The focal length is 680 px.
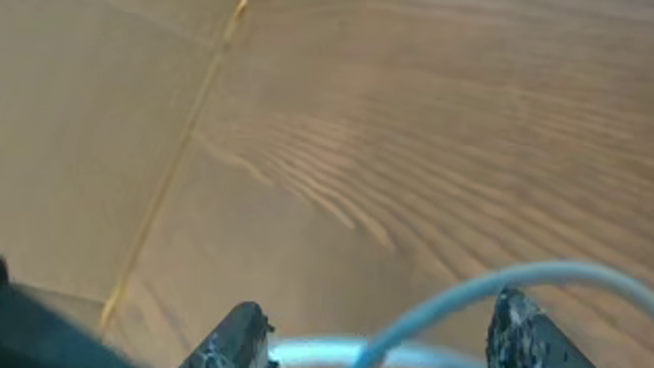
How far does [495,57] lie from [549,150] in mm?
100

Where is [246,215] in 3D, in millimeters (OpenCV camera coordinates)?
(-85, 32, 728)

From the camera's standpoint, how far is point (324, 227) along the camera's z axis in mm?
602

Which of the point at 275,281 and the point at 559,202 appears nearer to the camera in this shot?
the point at 559,202

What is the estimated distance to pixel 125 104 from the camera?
2.942 feet

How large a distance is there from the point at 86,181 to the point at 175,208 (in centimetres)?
12.0

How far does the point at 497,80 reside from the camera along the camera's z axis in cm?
48.0

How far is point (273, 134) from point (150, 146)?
0.257 meters

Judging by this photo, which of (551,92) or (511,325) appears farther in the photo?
(551,92)

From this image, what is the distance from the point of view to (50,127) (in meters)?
0.857

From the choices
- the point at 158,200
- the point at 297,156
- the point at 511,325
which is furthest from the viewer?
the point at 158,200

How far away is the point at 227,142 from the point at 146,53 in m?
0.180

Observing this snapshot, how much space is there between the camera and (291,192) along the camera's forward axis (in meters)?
0.667

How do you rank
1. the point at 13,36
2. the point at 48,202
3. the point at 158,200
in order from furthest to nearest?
1. the point at 158,200
2. the point at 48,202
3. the point at 13,36

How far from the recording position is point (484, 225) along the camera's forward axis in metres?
0.447

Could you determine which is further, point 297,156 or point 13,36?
point 13,36

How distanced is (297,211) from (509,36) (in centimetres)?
26.6

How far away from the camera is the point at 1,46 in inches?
31.85

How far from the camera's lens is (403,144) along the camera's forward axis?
1.791ft

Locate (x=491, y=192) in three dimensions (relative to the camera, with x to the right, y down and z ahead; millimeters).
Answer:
(111, 5, 452)

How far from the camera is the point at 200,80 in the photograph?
0.939 m

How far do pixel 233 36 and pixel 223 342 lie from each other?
0.885m

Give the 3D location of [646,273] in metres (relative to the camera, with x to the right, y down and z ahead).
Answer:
(0.166, 0.046, 0.346)
